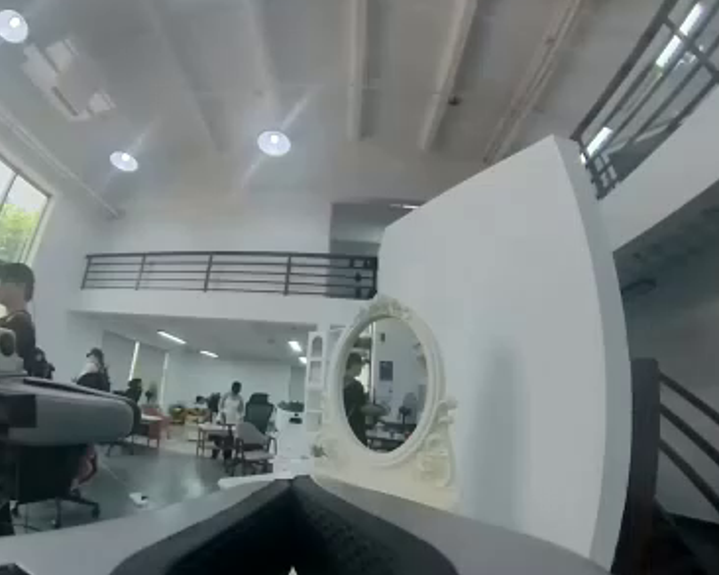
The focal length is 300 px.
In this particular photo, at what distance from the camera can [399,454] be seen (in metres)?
0.968

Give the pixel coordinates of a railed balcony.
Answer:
(230, 273)

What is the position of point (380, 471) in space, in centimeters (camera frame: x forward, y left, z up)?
(98.3, -9.7, -68.1)

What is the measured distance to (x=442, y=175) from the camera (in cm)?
440.1

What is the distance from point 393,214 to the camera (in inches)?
171.41

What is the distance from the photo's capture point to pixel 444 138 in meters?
4.052

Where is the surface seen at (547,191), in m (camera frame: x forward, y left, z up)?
(0.920, -0.618, 0.324)

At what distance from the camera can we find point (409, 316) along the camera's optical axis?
110.8cm

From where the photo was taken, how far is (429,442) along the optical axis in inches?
36.67

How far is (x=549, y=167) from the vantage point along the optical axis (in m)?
0.913

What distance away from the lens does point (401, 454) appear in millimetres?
964
